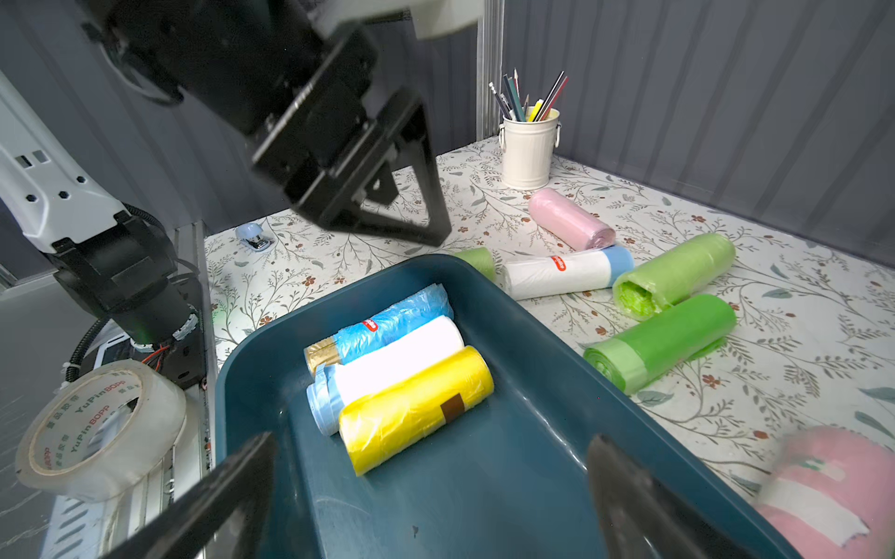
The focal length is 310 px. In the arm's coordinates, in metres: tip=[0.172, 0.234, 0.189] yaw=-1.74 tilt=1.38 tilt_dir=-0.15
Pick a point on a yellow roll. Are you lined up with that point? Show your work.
Yellow roll: at (396, 416)
Where the gripper would land if lowered vertically: below the image
Error right in the image ~ -0.041 m
Error up in the image ~ 0.086 m
Image right, in the arm's axes = (cos(yaw), sin(yaw)) = (cos(-1.74), sin(-1.74)) = (-0.168, -0.986)
Image up, in the arm's axes = (-sin(yaw), cos(yaw)) = (0.986, -0.168)
Move = error right * image right + error up * image up = -0.041 * (-0.168, -0.986) + 0.086 * (0.986, -0.168) = (0.092, 0.026) m
Goal = tip + move = (0.172, 0.234) + (0.092, 0.026) = (0.264, 0.260) m
Distance to move = sqrt(0.092**2 + 0.026**2) = 0.096 m
Lined up (within 0.02 m)? 0.096 >= 0.02, so no
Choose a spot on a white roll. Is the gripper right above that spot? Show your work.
White roll: at (585, 270)
Where the gripper would land if lowered vertically: below the image
Error right in the image ~ 0.163 m
Error up in the image ~ 0.249 m
Image right, in the arm's axes = (cos(yaw), sin(yaw)) = (cos(-1.74), sin(-1.74)) = (-0.168, -0.986)
Image up, in the arm's axes = (-sin(yaw), cos(yaw)) = (0.986, -0.168)
Move = error right * image right + error up * image up = 0.163 * (-0.168, -0.986) + 0.249 * (0.986, -0.168) = (0.218, -0.203) m
Goal = tip + move = (0.172, 0.234) + (0.218, -0.203) = (0.390, 0.031) m
Distance to move = sqrt(0.218**2 + (-0.203)**2) = 0.298 m
Lined up (within 0.02 m)? 0.298 >= 0.02, so no
